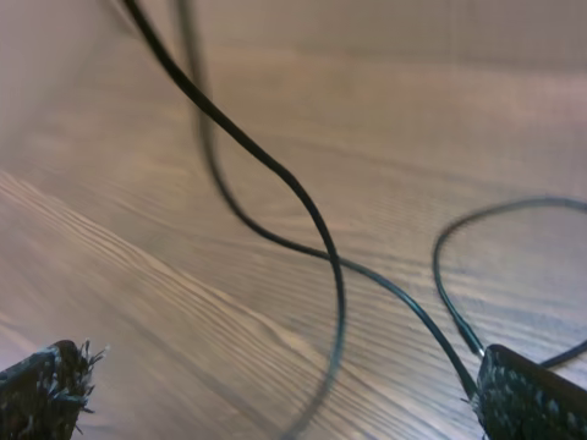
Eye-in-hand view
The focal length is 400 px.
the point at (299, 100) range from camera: 53.9 cm.
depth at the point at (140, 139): 62.7 cm.
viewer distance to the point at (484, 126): 41.4 cm.
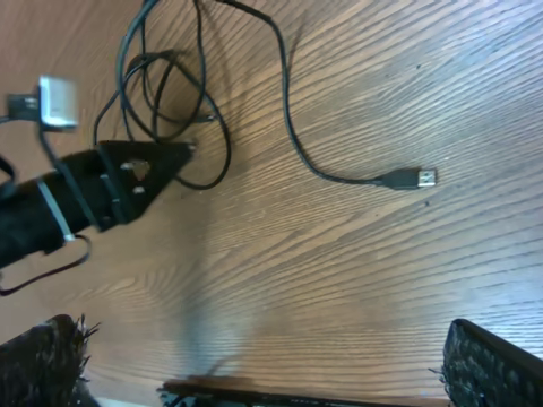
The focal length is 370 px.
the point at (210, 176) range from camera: 44.5 cm.
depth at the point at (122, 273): 64.4 cm.
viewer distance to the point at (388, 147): 30.9 cm.
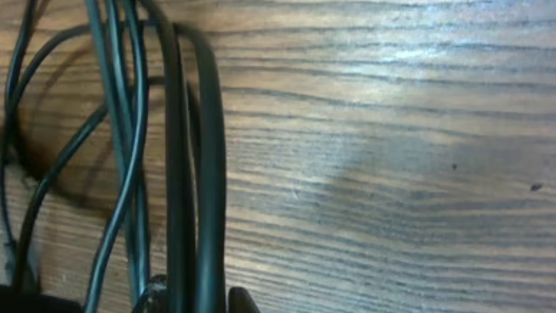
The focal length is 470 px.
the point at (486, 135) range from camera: 16.6 cm.
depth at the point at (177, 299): 7.7 cm.
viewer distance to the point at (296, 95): 18.3 cm.
